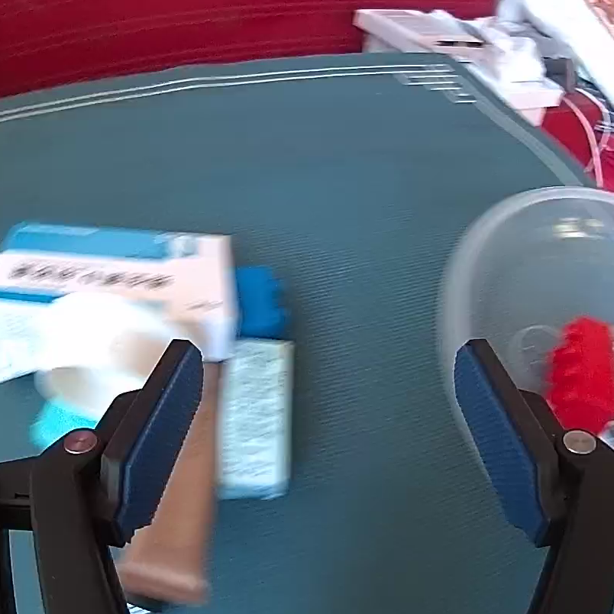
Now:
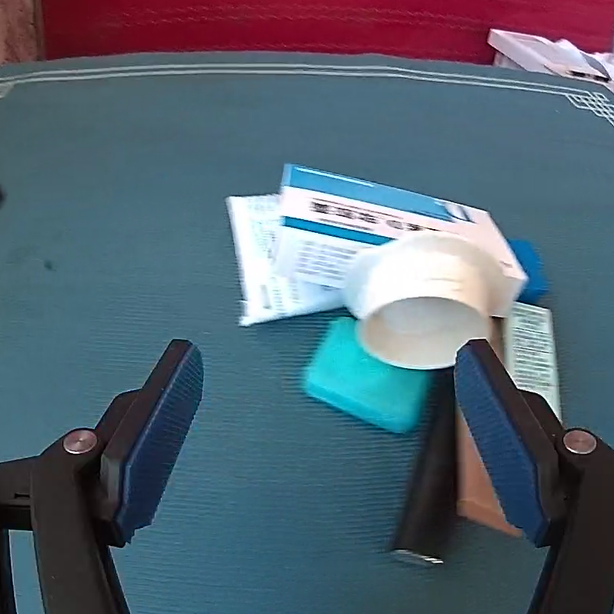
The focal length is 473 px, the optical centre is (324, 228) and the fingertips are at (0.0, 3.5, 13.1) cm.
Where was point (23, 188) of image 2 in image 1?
out of view
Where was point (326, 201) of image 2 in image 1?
[32, 262]
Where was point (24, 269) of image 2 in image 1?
out of view
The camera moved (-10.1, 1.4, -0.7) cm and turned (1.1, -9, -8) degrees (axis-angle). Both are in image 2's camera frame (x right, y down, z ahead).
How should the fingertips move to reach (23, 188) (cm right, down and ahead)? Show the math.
In image 1: out of view, so can't triangulate
Depth by eye ≈ 26.3 cm
Right of the camera ≈ -19.7 cm
Down from the camera ≈ -2.7 cm
Offset = (right, down, depth) − fingertips = (-19.7, -2.7, 26.3) − (0.0, 3.5, 13.1) = (-19.7, -6.2, 13.2) cm
Between the fingers? no
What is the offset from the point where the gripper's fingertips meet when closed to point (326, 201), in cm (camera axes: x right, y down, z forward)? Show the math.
In image 1: (32, 262)
Lens distortion: too large to triangulate
Depth by eye ≈ 20.6 cm
Right of the camera = (x − centre x) × depth / focal length = (326 − 324) × 20.6 / 473 = 0.1 cm
Down from the camera = (y − centre y) × depth / focal length = (201 − 228) × 20.6 / 473 = -1.2 cm
Offset = (right, down, depth) − fingertips = (0.1, -1.2, 20.6) − (0.0, 3.5, 13.1) = (0.1, -4.7, 7.5) cm
Between the fingers? no
